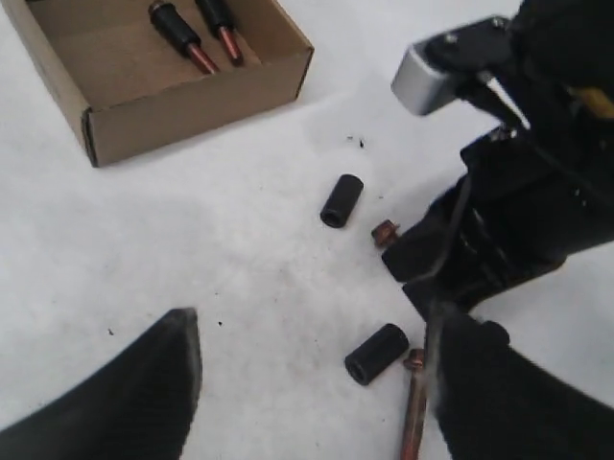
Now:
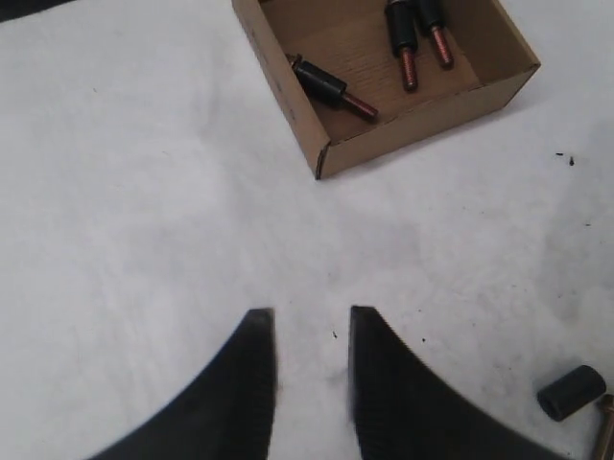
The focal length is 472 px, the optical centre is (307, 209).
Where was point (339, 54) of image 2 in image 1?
[122, 48]
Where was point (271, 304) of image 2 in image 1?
[29, 306]
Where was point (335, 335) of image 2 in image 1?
[111, 333]
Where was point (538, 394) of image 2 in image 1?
[346, 361]
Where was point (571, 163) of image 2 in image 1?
[361, 145]
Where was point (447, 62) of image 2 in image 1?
[236, 58]
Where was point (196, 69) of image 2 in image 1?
out of view
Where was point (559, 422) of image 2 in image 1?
[367, 387]
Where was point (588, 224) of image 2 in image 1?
[381, 197]
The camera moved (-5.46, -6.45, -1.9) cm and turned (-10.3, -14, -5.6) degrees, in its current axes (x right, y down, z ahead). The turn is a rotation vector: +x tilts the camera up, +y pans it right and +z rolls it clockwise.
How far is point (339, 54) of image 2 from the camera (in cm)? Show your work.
Same point in image 1: (122, 48)
Lens distortion: small
Corrected for the turn = (122, 48) rotated by (10.3, 14, 5.6) degrees = (257, -53)
Parallax in y = -53 − 54 = -107 px
Pixels from centre = -53 − 209 = -262 px
Depth = (focal length × move down − pixels from centre × move ahead) ÷ parallax = (472 × (-6.45) − (-262) × (-1.9)) ÷ (-107) = (-3044.4 − 497.8) ÷ (-107) = -3542.2 ÷ (-107) = 33.1 cm
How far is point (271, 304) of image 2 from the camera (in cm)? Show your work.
Same point in image 1: (29, 306)
Lens distortion: small
Corrected for the turn = (29, 306) rotated by (10.3, 14, 5.6) degrees = (167, 195)
Parallax in y = 195 − 304 = -109 px
Pixels from centre = 195 − 209 = -14 px
Depth = (focal length × move down − pixels from centre × move ahead) ÷ parallax = (472 × (-6.45) − (-14) × (-1.9)) ÷ (-109) = (-3044.4 − 26.6) ÷ (-109) = -3071 ÷ (-109) = 28.2 cm
